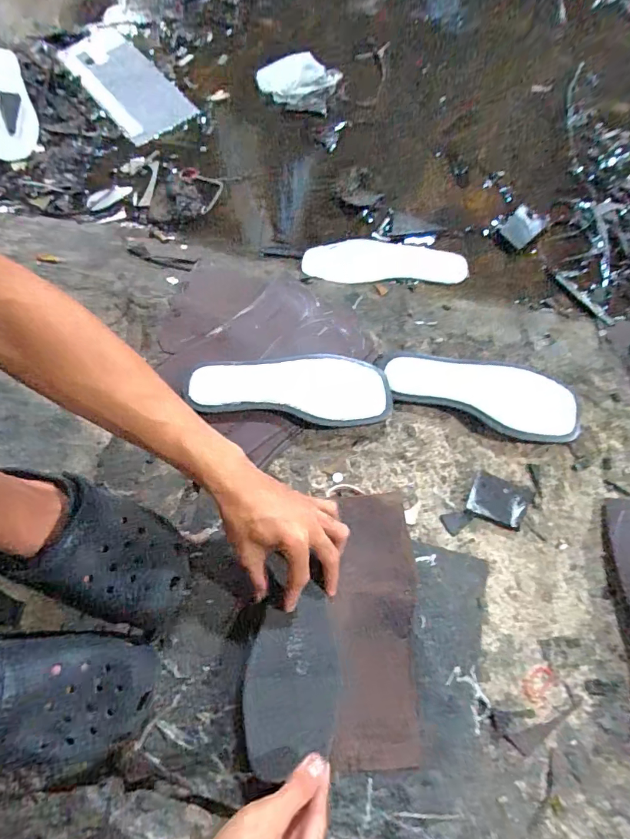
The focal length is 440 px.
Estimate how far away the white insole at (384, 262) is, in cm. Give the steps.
Opposite edges: (300, 262), (467, 263)
True size ≈ 25.1 cm
Apparent size = √((467 - 300)² + (263 - 262)²) = 167 px
Depth = focal length · true size / apparent size = 440 · 25.1 / 167 = 66.1 cm
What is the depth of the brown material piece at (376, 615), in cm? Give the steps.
Opposite edges: (376, 493), (376, 771)
True size ≈ 28.3 cm
Apparent size = 771 - 493 = 278 px
Depth = focal length · true size / apparent size = 440 · 28.3 / 278 = 44.8 cm
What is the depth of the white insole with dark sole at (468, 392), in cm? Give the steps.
Opposite edges: (381, 364), (579, 421)
True size ≈ 25.4 cm
Apparent size = √((579 - 381)² + (421 - 364)²) = 206 px
Depth = focal length · true size / apparent size = 440 · 25.4 / 206 = 54.3 cm
